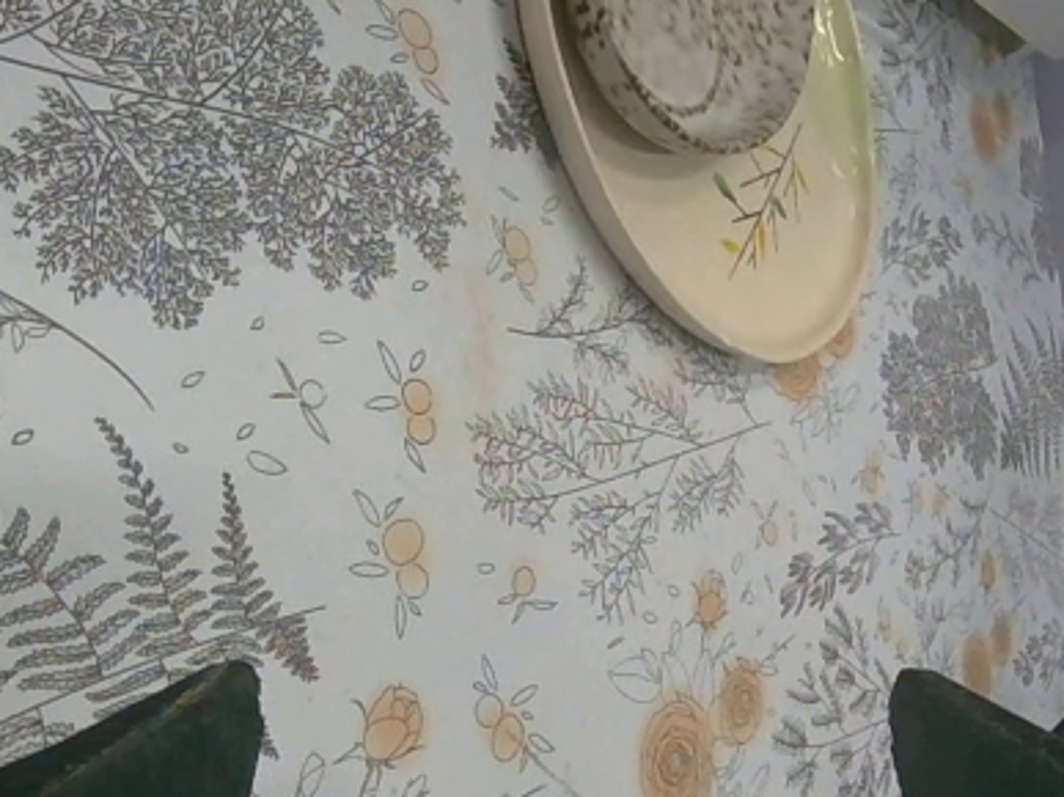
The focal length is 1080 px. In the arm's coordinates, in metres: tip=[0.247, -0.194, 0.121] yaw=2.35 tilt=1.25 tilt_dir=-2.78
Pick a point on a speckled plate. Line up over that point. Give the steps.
Speckled plate: pixel (749, 245)
Where the gripper would land: (171, 703)
Offset right in the picture: about 0.196 m
Offset up in the picture: about 0.166 m
Picture right, in the arm's axes = (cos(yaw), sin(yaw)) = (cos(2.35), sin(2.35)) = (-0.703, 0.711)
Picture up, in the arm's axes = (-sin(yaw), cos(yaw)) = (-0.711, -0.703)
Move = offset right * picture right + offset up * picture up = 0.196 * (-0.703, 0.711) + 0.166 * (-0.711, -0.703) = (-0.256, 0.023) m
New position = tip + move = (0.247, -0.194) + (-0.256, 0.023) = (-0.009, -0.171) m
Length of the move = sqrt((-0.256)^2 + 0.023^2) = 0.257 m
Lined up already (within 0.02 m)? 0.257 >= 0.02, so no
